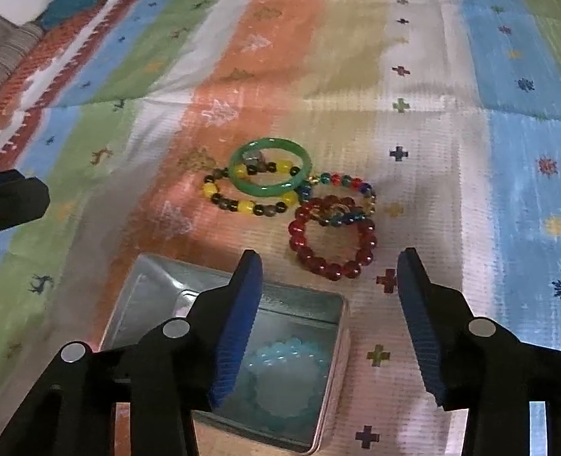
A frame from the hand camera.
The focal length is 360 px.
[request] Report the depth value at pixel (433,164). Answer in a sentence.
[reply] The camera depth at pixel (433,164) is 28.8 centimetres.
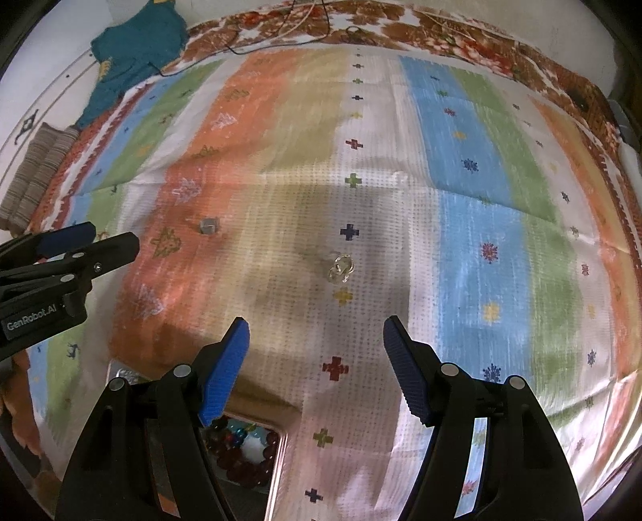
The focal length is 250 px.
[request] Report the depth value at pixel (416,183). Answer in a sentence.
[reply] The camera depth at pixel (416,183) is 22.5 centimetres.
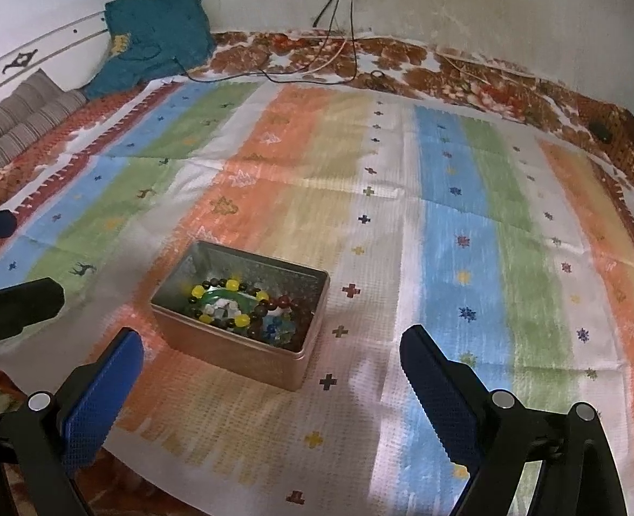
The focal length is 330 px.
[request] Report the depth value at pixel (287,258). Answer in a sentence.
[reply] The camera depth at pixel (287,258) is 39.4 centimetres.
